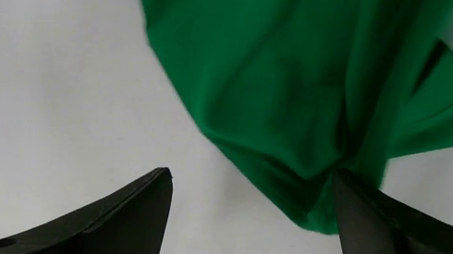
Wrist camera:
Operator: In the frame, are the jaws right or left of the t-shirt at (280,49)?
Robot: left
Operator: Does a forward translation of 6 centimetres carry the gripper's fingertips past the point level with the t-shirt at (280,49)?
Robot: yes
